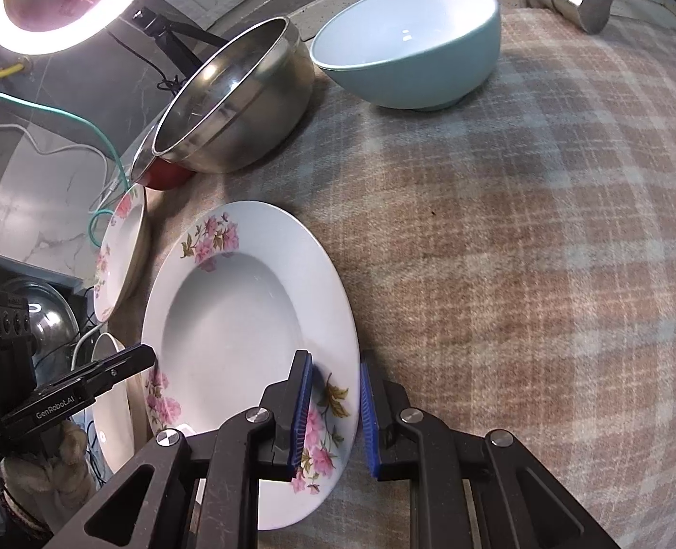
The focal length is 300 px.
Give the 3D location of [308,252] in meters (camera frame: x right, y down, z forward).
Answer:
(-0.014, -0.010, 0.137)

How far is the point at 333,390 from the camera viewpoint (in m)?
0.11

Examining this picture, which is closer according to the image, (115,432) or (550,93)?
(550,93)

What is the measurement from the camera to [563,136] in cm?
11.0

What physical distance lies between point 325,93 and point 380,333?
18.7cm

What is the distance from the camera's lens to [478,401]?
0.11 metres

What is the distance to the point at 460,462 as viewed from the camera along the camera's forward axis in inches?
2.42

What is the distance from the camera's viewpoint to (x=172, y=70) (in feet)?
1.11

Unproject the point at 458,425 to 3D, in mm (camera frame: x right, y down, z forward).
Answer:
(54, 67, 111)

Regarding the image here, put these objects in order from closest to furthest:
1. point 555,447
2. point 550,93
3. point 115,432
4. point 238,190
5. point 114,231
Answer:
point 555,447 < point 550,93 < point 238,190 < point 115,432 < point 114,231

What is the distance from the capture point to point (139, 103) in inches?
15.25

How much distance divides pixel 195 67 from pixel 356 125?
27.7 cm

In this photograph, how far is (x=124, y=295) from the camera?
10.00 inches

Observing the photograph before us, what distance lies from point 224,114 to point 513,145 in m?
0.16

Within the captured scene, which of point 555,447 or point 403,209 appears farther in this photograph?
point 403,209

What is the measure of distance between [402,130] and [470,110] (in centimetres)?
4.4

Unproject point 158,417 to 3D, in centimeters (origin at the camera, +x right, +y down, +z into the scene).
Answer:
(-14.4, 11.3, 18.4)

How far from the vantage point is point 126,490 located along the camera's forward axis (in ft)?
0.14

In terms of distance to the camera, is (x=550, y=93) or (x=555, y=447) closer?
(x=555, y=447)

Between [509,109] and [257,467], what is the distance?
7.76 inches

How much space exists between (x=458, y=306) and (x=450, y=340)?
16 mm

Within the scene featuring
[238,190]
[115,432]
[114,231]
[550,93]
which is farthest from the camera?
[114,231]

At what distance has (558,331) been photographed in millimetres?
99
